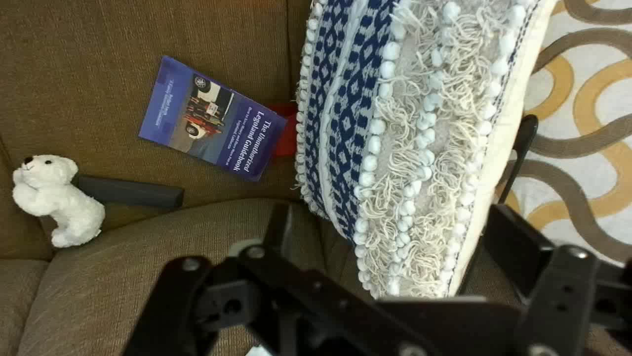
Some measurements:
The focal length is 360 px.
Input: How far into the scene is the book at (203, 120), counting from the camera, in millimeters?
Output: That's 651 mm.
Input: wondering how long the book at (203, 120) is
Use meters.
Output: Probably 0.230 m.
